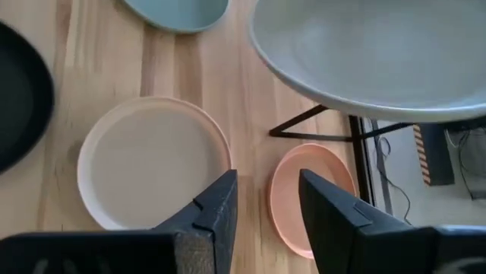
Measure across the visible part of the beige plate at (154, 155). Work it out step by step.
True size ≈ 18.3 cm
Edge pixels: (85, 205), (206, 114)
Apparent size = √((206 − 85)² + (205 − 114)²) = 151 px
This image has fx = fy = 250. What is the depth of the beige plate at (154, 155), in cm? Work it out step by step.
Depth = focal length × true size / apparent size = 250 × 18.3 / 151 = 30.3 cm
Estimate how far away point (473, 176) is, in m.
2.499
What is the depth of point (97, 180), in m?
0.288
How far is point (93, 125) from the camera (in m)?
0.301
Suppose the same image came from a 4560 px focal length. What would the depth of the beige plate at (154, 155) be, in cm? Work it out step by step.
Depth = focal length × true size / apparent size = 4560 × 18.3 / 151 = 552.6 cm
